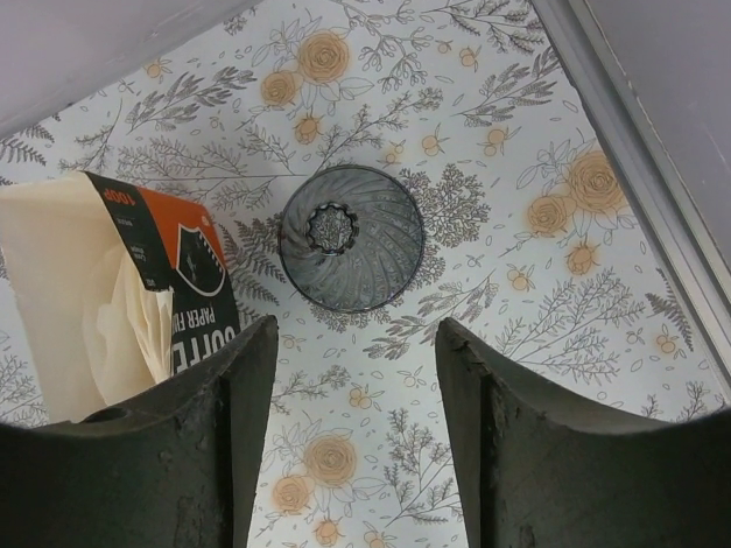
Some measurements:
* **depth order point 247,413 vs the frame rail at pixel 644,147 - farther:** the frame rail at pixel 644,147
* **point 232,170 distance from viewpoint:** 351 millimeters
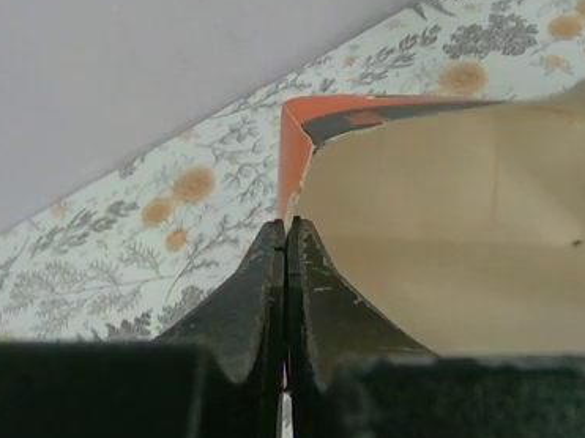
* **depth order point 242,339 vs point 201,256 - farther:** point 201,256
* **point 335,320 distance from viewpoint:** 89 millimeters
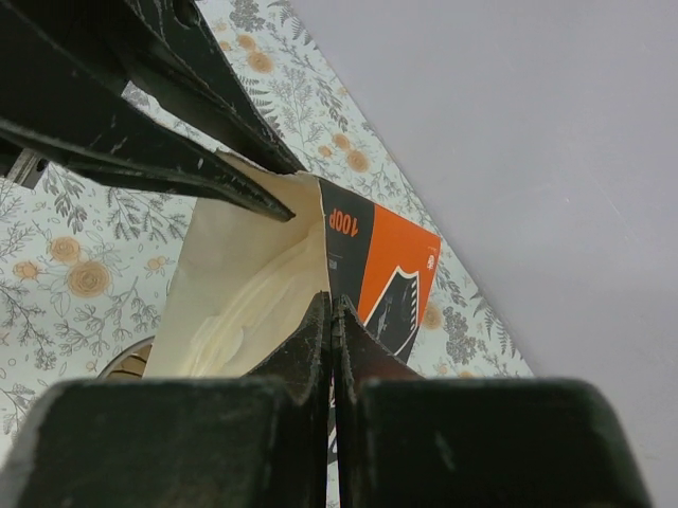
* **depth order point 137,419 vs point 89,266 - farther:** point 89,266
* **point 358,126 distance from viewpoint:** 681 millimeters
